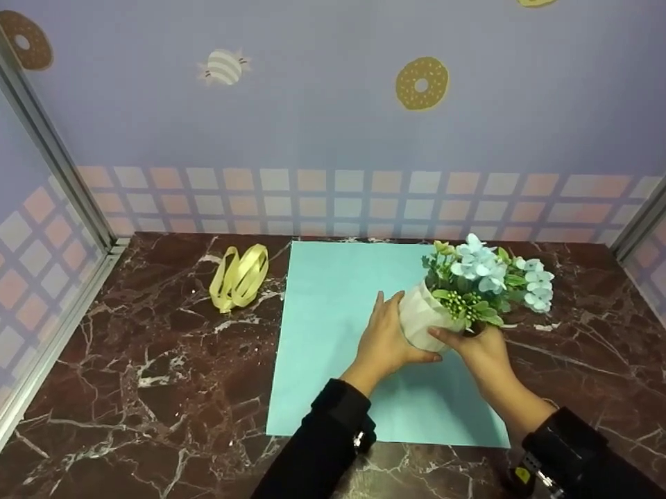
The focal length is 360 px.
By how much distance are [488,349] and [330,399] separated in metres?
0.23

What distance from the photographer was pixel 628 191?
0.76m

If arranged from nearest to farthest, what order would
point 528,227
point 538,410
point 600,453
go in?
point 600,453
point 538,410
point 528,227

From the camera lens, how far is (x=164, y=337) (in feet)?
2.16

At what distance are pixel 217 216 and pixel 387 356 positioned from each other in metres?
0.53

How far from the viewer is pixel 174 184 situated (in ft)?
2.55

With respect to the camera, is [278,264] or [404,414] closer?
[404,414]

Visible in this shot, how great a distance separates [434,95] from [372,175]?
0.18 meters

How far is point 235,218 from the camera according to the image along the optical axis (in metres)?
0.84

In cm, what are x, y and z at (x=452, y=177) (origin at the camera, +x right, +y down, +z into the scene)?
(24.3, -14.7, 75.6)

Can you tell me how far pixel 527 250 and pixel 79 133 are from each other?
0.97m

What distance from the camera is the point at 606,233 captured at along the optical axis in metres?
0.84

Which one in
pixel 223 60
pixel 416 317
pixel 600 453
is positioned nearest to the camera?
pixel 600 453

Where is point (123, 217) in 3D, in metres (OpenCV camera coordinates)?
(-0.500, -0.077, 0.849)

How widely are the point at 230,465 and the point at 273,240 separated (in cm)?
47.3

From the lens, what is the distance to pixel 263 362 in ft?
2.07

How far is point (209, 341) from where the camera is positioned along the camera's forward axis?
0.66 meters

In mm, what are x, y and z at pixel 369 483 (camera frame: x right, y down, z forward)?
(51, 327, 505)

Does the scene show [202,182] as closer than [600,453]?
No

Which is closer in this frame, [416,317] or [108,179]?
[416,317]

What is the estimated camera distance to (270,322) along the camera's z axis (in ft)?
2.27

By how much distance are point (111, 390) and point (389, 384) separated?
1.518 feet

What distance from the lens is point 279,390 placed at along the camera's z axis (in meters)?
0.59
